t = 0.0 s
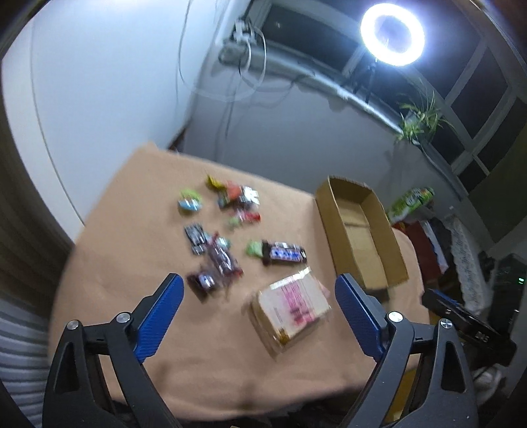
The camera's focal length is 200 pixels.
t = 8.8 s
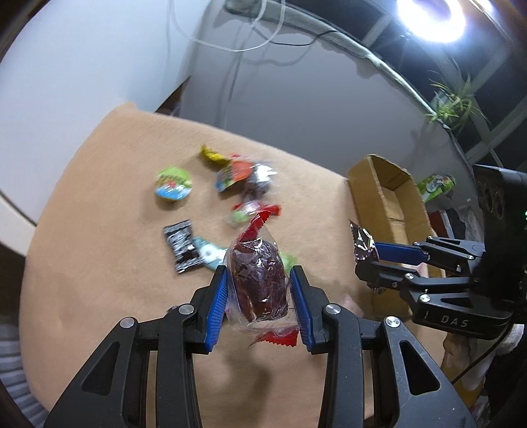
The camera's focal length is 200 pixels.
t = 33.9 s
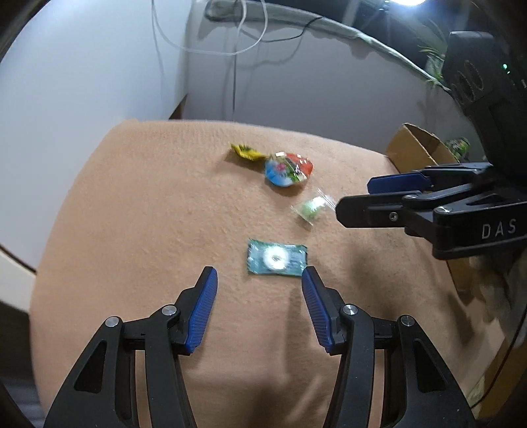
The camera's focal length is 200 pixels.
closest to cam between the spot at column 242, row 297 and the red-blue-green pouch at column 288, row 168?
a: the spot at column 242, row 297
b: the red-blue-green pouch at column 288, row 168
a
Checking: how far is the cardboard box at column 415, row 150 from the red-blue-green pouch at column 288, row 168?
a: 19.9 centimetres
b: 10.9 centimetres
a
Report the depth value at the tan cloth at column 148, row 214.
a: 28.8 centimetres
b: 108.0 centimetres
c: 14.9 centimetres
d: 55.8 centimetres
c
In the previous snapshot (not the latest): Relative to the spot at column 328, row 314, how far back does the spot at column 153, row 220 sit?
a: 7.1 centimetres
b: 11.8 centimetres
b
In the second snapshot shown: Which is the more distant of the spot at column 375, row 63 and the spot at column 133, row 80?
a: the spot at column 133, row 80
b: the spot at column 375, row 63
b
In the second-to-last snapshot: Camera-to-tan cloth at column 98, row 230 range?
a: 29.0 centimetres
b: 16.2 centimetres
b
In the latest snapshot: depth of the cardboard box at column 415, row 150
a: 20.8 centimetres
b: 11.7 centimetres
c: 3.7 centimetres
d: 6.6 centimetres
a
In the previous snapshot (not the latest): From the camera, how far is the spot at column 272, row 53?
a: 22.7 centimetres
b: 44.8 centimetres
b
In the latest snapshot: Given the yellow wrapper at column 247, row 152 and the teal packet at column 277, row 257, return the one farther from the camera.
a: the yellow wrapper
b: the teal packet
a
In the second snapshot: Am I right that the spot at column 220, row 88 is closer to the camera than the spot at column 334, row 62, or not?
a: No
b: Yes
a
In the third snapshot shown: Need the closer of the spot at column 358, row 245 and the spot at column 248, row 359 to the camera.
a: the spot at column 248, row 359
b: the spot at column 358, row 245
a
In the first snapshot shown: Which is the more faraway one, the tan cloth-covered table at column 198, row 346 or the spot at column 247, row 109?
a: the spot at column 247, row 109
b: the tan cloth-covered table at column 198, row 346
a
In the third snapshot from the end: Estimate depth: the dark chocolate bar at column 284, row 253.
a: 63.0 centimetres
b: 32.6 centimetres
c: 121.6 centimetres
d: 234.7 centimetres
b
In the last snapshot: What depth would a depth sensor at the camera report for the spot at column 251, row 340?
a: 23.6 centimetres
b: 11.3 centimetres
b
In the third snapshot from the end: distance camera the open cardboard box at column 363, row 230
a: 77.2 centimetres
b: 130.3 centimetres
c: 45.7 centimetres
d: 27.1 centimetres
c
